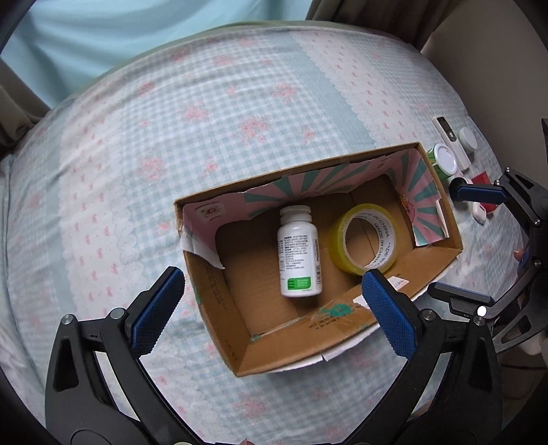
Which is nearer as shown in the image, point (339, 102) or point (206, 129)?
point (206, 129)

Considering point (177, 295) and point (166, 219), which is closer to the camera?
point (177, 295)

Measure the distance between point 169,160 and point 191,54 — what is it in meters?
0.286

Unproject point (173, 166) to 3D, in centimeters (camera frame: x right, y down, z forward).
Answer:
(-14.9, -6.6, 28.7)

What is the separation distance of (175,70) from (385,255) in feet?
1.700

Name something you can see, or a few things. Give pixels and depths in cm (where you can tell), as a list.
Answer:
- cardboard box (342, 325): 17.8 cm
- white lid (445, 159): 29.7 cm
- small white round container (467, 137)
- white pill bottle (299, 253): 22.9 cm
- bedsheet (171, 137): 30.0 cm
- white remote (448, 137)

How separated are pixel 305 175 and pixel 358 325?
16.1 cm

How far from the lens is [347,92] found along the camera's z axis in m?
0.365

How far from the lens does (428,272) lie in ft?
0.641

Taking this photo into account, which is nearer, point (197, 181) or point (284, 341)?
point (284, 341)

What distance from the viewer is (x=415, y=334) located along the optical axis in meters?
0.054

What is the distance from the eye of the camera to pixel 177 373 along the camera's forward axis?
0.676ft

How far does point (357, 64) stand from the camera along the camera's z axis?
0.402 metres

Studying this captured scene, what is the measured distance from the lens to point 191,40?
1.177 feet

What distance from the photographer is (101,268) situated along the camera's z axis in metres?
0.232

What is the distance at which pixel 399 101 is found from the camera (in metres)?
0.381

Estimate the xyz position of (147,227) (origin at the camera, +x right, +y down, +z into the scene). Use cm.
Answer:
(-17.8, 2.3, 25.9)

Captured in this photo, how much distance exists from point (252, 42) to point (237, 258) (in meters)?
0.476
